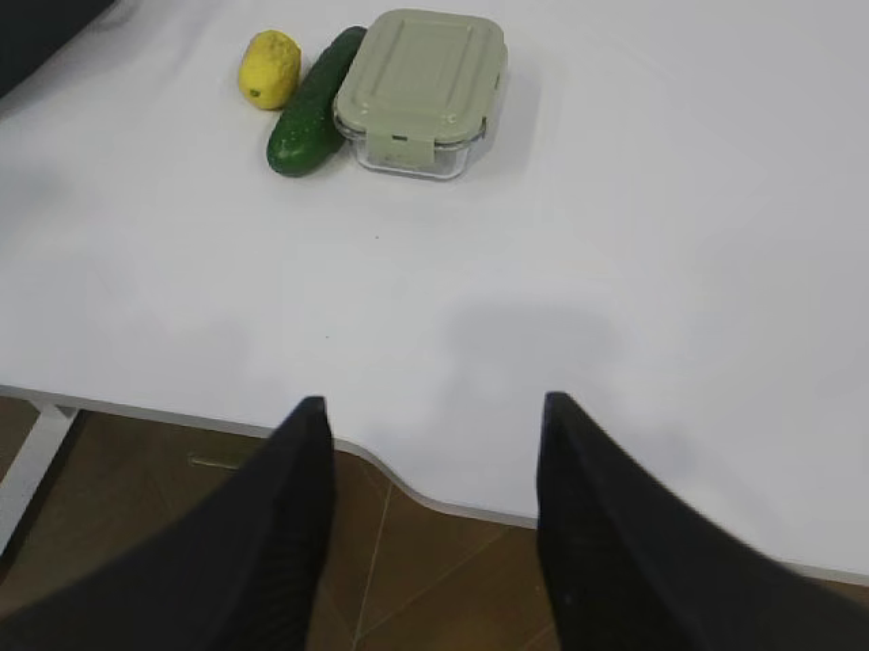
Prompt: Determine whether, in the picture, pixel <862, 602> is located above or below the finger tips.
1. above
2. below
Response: 2

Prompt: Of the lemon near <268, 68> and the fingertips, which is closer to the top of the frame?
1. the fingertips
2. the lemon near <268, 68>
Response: 2

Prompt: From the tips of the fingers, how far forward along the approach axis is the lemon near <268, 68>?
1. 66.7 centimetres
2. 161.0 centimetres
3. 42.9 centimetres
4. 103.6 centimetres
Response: 3

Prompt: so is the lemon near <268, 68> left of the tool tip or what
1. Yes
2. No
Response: 1

